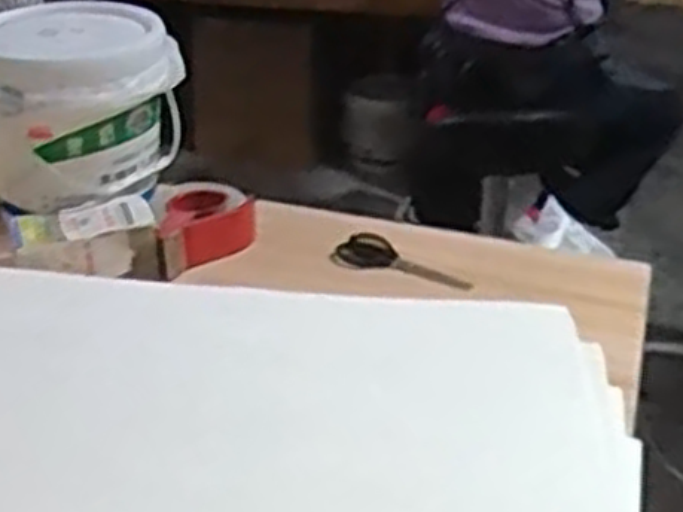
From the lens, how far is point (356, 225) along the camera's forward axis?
1352mm

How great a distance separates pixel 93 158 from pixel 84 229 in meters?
0.10

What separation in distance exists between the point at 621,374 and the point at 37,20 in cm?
83.1

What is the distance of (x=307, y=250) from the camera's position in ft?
4.33

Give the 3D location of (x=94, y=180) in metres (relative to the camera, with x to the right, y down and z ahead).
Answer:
(-0.308, -0.094, 1.287)

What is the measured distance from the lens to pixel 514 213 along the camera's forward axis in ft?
8.02

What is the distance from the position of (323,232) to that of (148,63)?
0.30m

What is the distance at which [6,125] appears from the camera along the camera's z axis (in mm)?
1238

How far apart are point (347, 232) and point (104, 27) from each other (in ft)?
1.34

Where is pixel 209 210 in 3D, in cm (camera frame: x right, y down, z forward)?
(-16.8, -5.8, 132.7)

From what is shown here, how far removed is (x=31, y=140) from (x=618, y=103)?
1455 millimetres

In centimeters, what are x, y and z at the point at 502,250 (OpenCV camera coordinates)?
(18.4, -0.9, 133.2)

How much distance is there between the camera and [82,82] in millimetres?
1204

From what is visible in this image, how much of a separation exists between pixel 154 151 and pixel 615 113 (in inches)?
52.23

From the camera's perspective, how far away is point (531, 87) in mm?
2362

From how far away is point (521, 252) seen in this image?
1.33m

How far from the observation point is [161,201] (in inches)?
53.51

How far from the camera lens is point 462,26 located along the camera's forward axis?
2360mm
